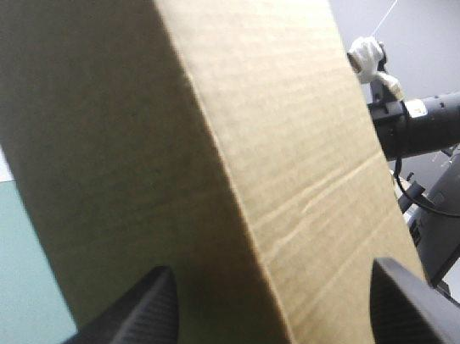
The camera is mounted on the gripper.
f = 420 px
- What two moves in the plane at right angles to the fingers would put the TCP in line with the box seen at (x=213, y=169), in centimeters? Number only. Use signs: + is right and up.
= (-1.6, 3.6)
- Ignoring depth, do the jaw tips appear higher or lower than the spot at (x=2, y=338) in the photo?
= higher
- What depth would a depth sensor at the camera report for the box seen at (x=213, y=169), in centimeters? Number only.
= 11.1
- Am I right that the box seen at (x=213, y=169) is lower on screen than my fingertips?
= no
